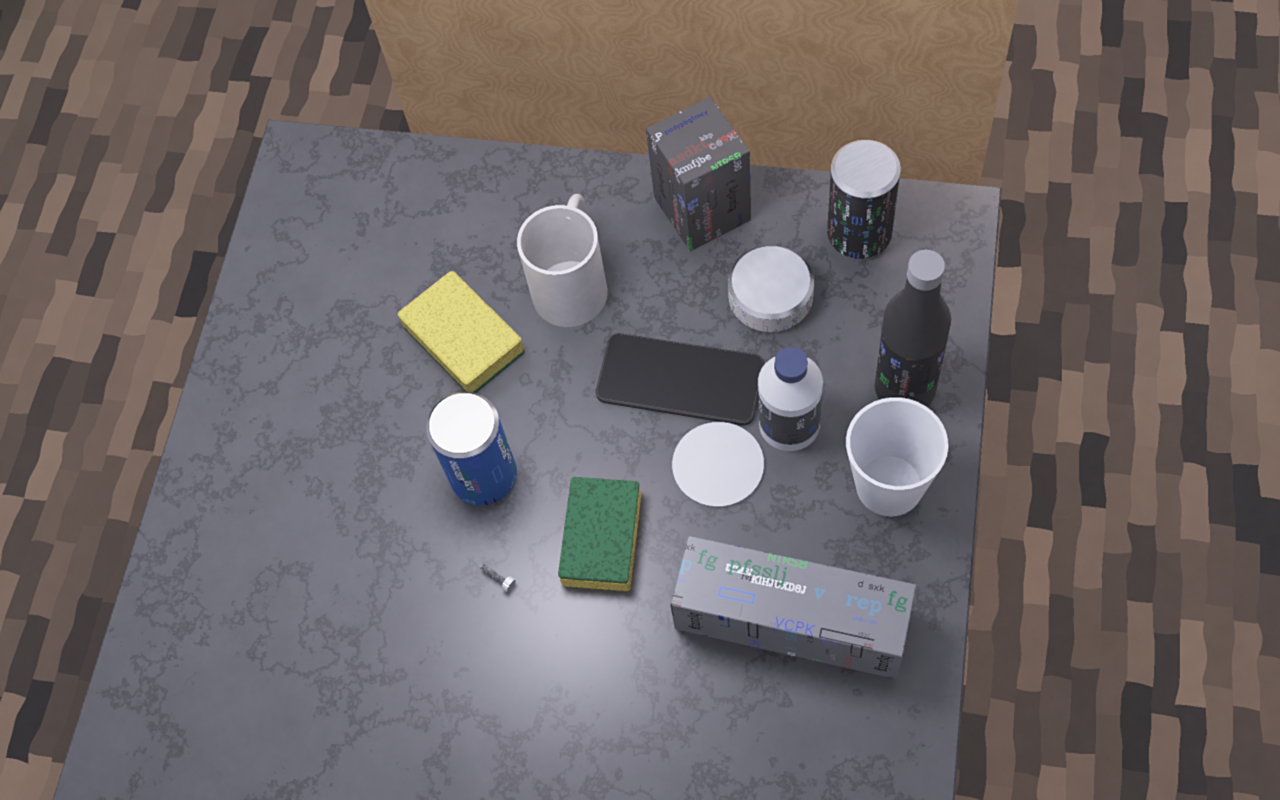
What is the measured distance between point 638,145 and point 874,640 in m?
1.060

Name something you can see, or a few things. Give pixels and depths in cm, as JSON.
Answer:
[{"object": "bottle", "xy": [914, 334], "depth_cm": 138.2}]

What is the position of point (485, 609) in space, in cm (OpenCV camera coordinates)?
(-14.4, 19.5, 146.2)

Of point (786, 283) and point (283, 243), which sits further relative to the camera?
point (283, 243)

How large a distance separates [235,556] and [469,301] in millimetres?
337

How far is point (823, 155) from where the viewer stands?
7.117 feet

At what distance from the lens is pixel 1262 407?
245.0 cm

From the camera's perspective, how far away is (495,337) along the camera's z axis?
61.10 inches

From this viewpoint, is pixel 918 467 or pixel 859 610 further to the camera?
pixel 918 467

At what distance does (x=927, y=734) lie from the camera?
1381 mm

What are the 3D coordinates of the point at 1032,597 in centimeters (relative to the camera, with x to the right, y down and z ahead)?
(58.7, 29.5, 234.5)

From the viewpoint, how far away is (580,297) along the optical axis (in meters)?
1.540

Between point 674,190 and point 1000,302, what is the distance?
1160 millimetres

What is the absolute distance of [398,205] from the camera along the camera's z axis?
1665 mm

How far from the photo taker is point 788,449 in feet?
4.938

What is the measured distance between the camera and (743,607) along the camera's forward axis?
1.370m

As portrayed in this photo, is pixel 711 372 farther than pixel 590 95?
No

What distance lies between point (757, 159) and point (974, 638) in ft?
2.546
